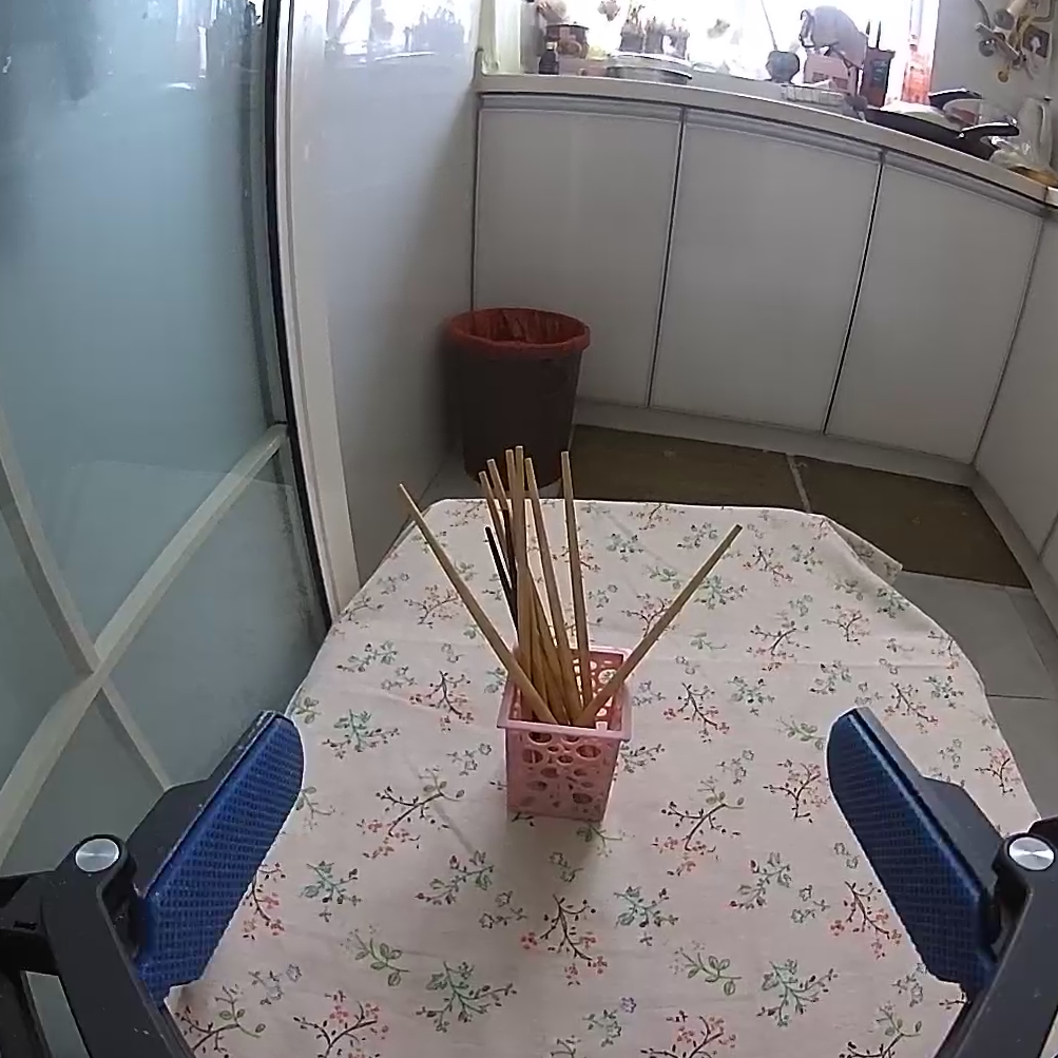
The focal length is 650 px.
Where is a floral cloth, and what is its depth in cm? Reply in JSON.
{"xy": [442, 984], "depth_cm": 31.7}
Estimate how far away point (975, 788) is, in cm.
44.2
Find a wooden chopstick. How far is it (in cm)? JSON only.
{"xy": [524, 685], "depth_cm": 39.5}
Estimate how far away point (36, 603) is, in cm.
21.7
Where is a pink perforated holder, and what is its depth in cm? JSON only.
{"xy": [559, 770], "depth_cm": 39.4}
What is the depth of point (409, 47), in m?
0.726
